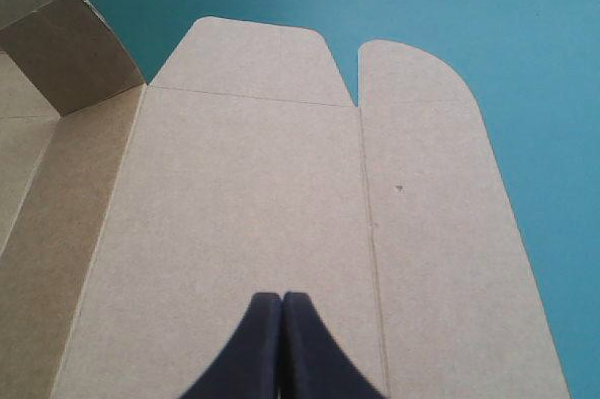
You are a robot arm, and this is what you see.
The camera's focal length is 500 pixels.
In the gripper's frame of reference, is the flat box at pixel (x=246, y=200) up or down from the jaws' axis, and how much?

Down: 5.6 cm.

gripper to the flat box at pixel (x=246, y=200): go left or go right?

Left.

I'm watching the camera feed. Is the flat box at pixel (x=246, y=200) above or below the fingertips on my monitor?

Above.

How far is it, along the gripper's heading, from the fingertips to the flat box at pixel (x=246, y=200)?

23.2 cm.

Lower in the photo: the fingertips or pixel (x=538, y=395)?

Pixel (x=538, y=395).

